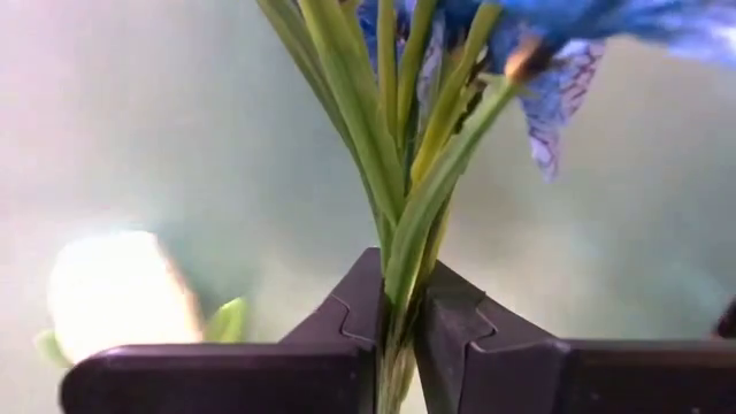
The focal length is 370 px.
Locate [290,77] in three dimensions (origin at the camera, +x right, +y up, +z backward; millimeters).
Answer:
(-22, 37, -111)

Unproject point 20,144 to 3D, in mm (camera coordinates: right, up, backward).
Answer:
(-105, 18, -112)

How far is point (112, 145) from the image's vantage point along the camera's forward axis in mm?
114

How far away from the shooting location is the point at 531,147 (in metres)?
0.118

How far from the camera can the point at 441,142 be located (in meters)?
0.084

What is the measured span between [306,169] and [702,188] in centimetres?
13.5

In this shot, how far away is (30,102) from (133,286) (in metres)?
0.062

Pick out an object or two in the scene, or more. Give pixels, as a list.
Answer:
- blossoms (552,69)

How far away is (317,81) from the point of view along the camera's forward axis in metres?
0.096

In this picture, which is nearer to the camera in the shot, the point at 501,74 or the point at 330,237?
the point at 501,74

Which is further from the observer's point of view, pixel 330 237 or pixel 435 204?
pixel 330 237

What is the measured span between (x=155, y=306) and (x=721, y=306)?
19.6 cm

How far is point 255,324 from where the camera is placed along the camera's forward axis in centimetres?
13.8

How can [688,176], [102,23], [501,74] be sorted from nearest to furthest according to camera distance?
[501,74] < [102,23] < [688,176]

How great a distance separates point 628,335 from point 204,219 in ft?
0.545

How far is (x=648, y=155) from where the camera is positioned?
0.122 m

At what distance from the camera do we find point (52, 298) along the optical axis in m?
0.129

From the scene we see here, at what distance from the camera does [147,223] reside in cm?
12.3
